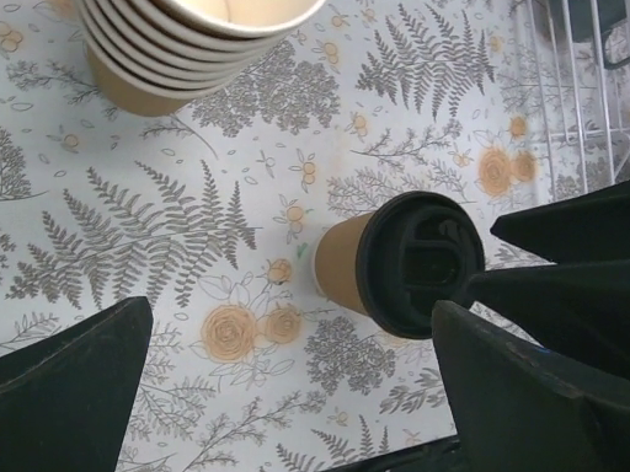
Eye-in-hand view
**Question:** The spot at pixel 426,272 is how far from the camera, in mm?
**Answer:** 284 mm

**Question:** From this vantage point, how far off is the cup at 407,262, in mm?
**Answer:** 277 mm

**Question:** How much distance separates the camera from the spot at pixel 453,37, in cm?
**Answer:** 44 cm

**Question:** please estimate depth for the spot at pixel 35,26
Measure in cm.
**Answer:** 28 cm

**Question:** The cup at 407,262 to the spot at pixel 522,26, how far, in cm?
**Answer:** 34 cm

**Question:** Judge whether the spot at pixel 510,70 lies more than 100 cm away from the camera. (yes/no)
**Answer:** No

